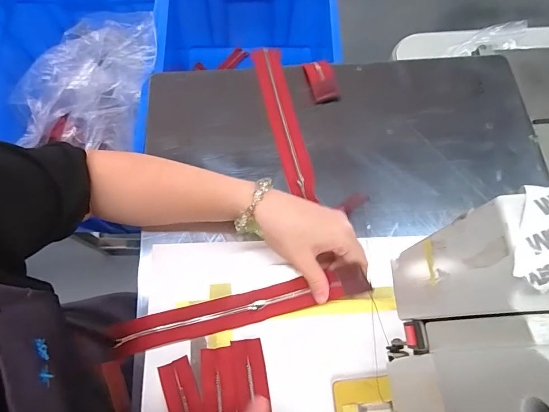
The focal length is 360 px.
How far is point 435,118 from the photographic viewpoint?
44.5 centimetres

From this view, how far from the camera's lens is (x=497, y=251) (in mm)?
144

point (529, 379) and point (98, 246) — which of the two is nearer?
point (529, 379)

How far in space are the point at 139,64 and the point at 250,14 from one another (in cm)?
33.4

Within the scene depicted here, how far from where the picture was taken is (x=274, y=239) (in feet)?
1.059

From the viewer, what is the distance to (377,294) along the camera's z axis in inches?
14.67

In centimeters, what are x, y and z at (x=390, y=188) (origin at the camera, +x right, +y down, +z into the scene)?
(13.1, -1.9, 41.6)

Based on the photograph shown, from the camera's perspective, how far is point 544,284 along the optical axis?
0.431 feet

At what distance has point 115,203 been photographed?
1.165ft

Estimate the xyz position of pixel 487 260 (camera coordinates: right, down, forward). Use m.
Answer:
(0.086, 0.022, 0.150)

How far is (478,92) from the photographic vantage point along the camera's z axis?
1.480 feet

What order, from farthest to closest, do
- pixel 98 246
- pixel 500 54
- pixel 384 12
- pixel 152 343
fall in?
pixel 384 12 > pixel 98 246 > pixel 500 54 > pixel 152 343

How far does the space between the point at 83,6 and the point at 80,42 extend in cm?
17.9

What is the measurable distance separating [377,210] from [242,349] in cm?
20.6

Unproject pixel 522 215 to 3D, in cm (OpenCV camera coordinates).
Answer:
(9.2, 0.3, 13.9)

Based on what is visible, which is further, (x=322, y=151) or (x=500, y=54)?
(x=500, y=54)

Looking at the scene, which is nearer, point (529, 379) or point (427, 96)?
point (529, 379)

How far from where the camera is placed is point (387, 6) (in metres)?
2.074

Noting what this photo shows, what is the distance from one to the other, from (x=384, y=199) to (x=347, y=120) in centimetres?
11.3

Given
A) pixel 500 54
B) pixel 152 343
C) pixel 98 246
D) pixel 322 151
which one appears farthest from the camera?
pixel 98 246

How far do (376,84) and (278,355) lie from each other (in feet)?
1.133

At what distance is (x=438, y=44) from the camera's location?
62.3 cm

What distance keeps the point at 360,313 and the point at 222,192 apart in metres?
0.182
